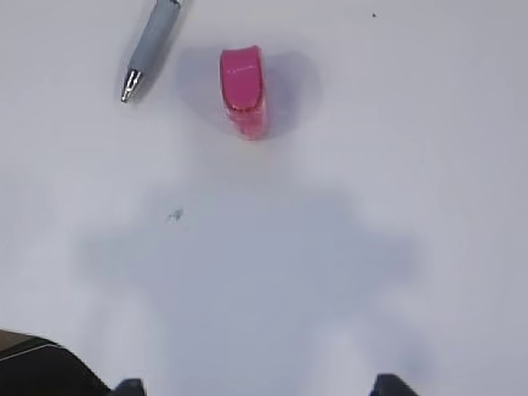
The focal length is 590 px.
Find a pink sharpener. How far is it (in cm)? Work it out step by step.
Position in the image: (244, 90)
Opposite edges: (241, 48), (246, 138)
Size in the image = √((246 - 241)² + (138 - 48)²) = 90 px
Real size ≈ 4.1 cm
Distance = focal length × real size / size in the image = 590 × 4.1 / 90 = 26.9 cm
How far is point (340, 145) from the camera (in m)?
0.30
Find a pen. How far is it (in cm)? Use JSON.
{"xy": [157, 37], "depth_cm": 29.9}
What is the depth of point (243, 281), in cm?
29.6
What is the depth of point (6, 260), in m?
0.31
